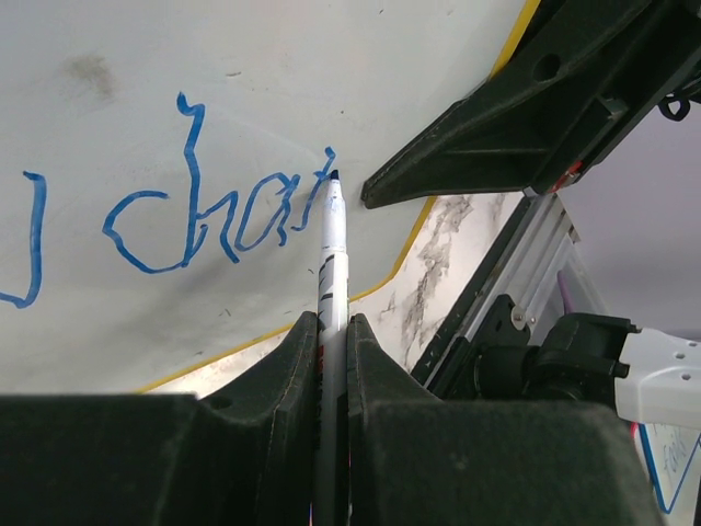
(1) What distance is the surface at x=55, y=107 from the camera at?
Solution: 9.0 cm
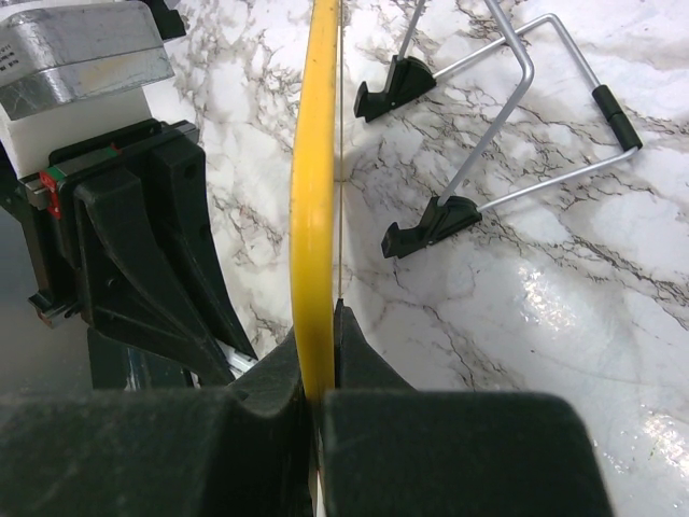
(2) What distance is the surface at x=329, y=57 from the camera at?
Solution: 8.8 cm
